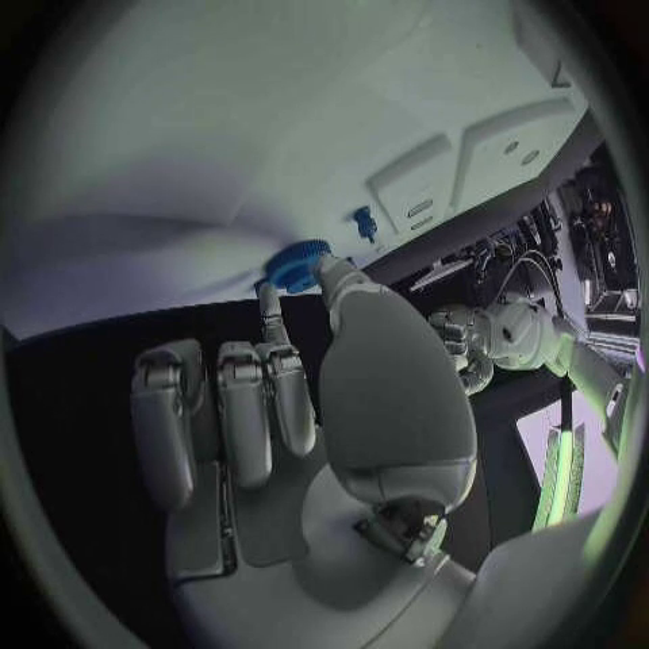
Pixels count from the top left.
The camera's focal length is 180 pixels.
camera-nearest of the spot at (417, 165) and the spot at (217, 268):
The spot at (417, 165).
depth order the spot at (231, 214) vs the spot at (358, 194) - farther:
The spot at (358, 194).
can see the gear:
Yes.
